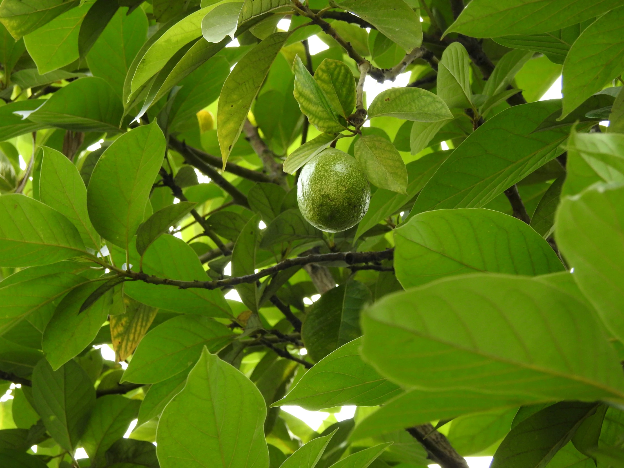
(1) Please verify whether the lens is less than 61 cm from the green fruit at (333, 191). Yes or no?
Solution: No
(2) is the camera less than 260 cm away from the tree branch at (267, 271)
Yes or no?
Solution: Yes
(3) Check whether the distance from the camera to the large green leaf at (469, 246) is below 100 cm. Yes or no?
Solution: Yes
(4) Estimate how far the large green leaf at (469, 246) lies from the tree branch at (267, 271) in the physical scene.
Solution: About 39.7 cm, straight-line.
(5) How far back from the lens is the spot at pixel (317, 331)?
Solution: 117.0 cm, roughly.
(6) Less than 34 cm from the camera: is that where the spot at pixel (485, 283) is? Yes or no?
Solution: No
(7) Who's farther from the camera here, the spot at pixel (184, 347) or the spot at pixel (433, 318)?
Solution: The spot at pixel (184, 347) sits farther back.
